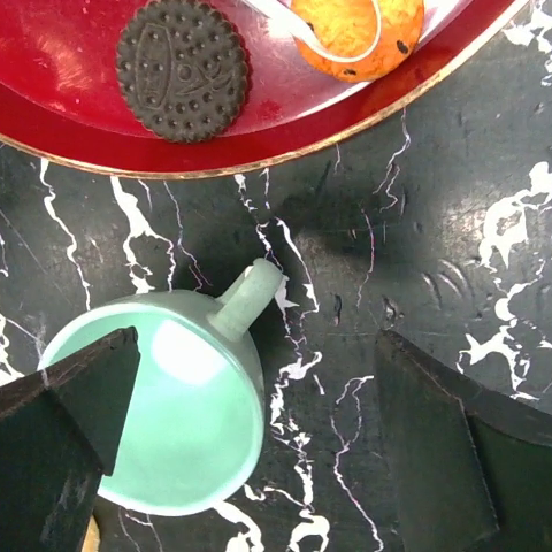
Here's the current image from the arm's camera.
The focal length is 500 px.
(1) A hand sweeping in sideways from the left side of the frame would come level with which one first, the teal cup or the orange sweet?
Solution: The teal cup
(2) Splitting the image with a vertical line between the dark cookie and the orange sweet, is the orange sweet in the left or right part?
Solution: Right
